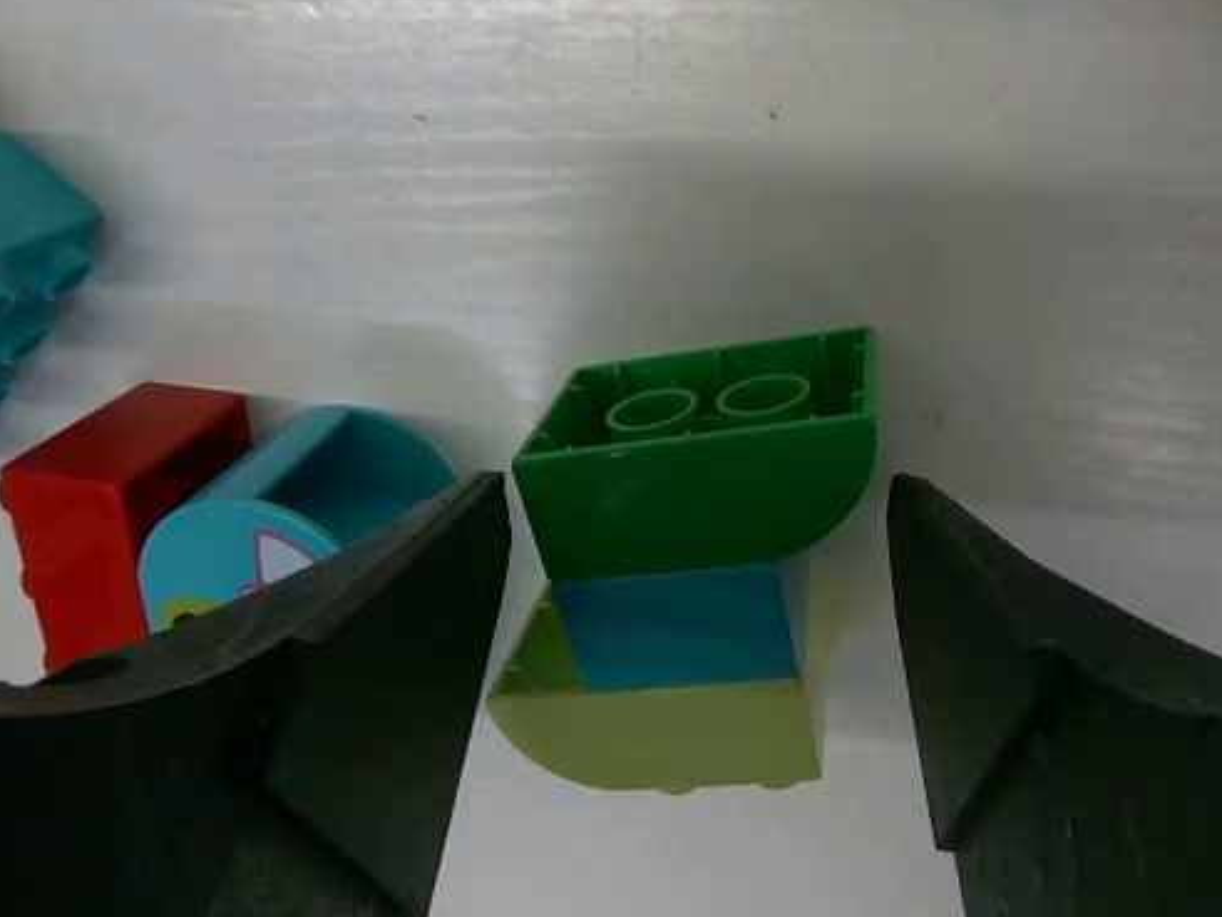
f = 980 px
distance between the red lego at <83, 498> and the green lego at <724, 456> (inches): 3.7
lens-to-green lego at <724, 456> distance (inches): 4.7
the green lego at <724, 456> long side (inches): 1.8
